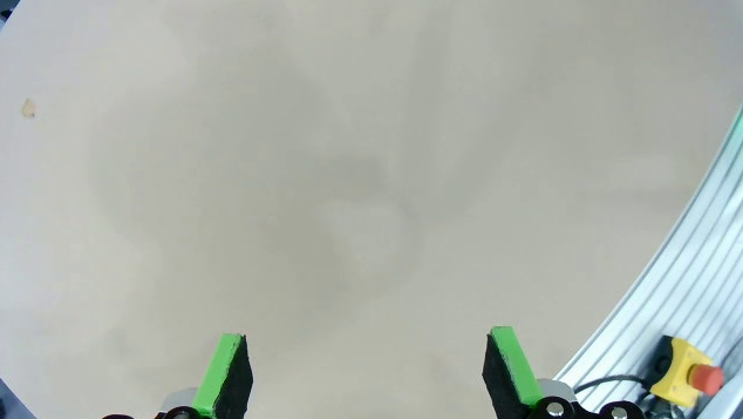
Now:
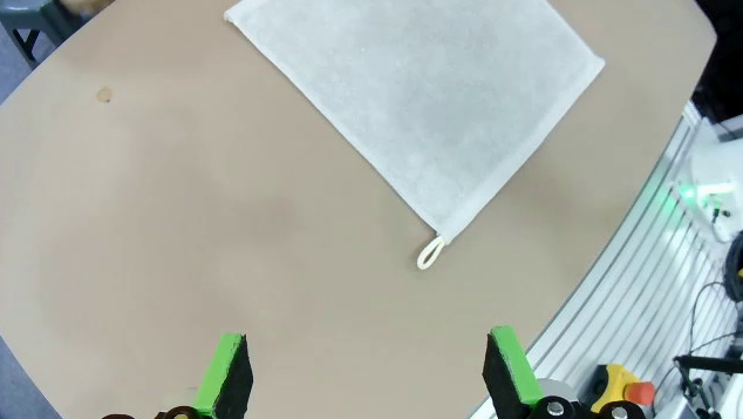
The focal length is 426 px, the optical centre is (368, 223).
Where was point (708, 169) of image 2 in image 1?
out of view
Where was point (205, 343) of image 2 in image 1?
[180, 380]
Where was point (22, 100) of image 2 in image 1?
out of view
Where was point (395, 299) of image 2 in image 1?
[397, 320]
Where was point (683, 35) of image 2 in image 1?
out of view
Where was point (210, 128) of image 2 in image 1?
[140, 127]
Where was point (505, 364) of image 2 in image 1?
on the gripper
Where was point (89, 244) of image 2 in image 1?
[47, 282]
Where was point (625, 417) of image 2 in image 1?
on the gripper
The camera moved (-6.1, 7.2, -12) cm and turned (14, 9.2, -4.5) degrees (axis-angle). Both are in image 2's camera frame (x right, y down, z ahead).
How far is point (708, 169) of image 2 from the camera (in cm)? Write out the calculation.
In image 1: out of view, so can't triangulate
Depth by eye ~ 63.8 cm
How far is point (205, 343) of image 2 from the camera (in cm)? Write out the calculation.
In image 1: (180, 380)
Lens distortion: too large to triangulate
Depth by eye ~ 36.1 cm
